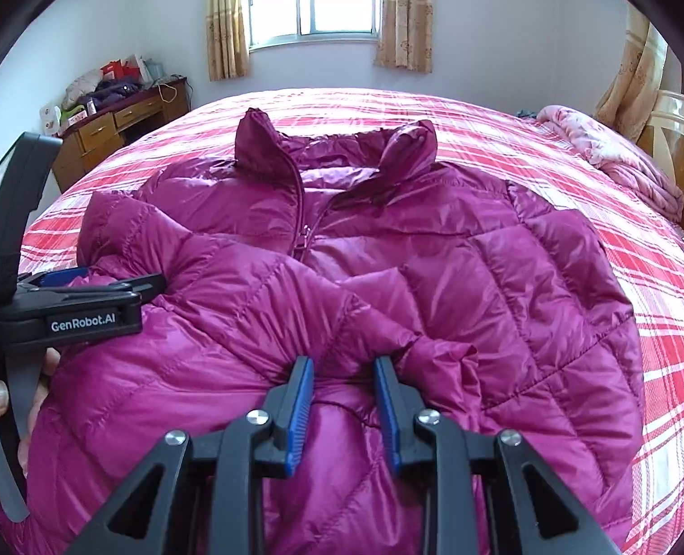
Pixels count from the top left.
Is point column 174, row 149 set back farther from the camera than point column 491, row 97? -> Nope.
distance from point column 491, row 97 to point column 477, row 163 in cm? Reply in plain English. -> In the real scene, point column 491, row 97 and point column 477, row 163 are separated by 159.5 centimeters, point to point.
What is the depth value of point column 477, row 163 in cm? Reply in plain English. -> The camera sees point column 477, row 163 at a depth of 29.3 centimeters.
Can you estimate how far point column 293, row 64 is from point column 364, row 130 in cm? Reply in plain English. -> In the real scene, point column 364, row 130 and point column 293, row 64 are separated by 158.8 centimeters, point to point.
